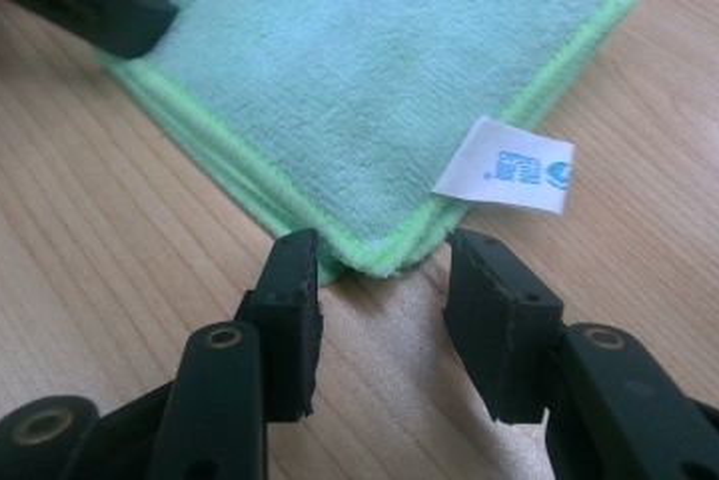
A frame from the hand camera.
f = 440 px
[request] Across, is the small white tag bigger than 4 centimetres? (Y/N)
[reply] N
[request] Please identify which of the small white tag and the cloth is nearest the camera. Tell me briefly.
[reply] The small white tag, by the look of it.
